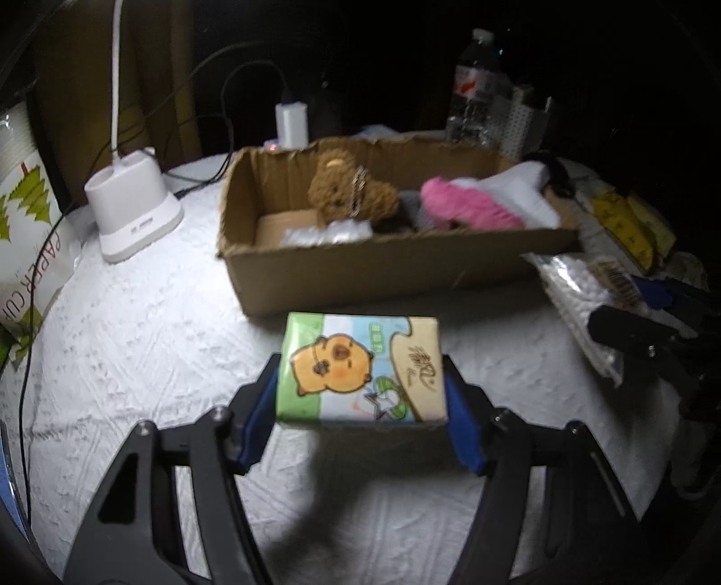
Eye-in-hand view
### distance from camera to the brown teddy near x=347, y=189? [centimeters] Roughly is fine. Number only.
20

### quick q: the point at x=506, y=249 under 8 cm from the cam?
no

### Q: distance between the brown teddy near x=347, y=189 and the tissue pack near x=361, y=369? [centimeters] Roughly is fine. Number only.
15

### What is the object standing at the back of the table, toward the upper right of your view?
It is a clear plastic bottle with a red and white label.

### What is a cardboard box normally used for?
It is normally used for holding, storing or carrying things.

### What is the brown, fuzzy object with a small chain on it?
It is a plush toy that looks like a teddy bear.

